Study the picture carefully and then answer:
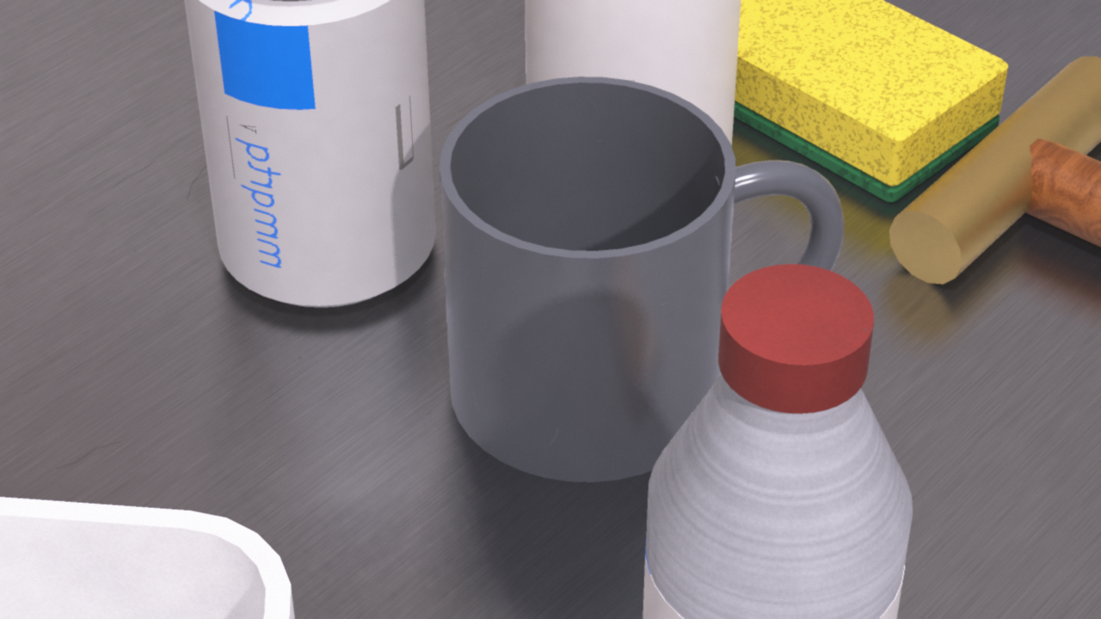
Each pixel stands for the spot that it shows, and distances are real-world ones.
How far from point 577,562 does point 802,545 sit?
17.7 centimetres

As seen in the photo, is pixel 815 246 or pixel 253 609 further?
pixel 815 246

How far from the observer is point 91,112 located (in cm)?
76.9

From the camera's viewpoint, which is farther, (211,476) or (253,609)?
(211,476)

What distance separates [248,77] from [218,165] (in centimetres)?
4.5

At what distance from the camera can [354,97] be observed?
633 millimetres

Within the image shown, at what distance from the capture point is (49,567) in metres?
0.554

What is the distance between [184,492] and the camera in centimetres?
63.0

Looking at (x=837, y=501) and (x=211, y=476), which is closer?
(x=837, y=501)

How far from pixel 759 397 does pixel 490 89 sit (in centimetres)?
37.0

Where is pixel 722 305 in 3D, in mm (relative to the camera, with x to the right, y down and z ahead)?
(34, -1, 430)

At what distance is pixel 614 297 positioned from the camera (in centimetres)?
58.6

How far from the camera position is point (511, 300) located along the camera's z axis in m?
0.593

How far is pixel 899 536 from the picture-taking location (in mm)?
451

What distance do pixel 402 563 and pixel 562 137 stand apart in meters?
0.136

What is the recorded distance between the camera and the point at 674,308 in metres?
0.597

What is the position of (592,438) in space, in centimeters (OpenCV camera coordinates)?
(1.2, 3.7, 62.0)
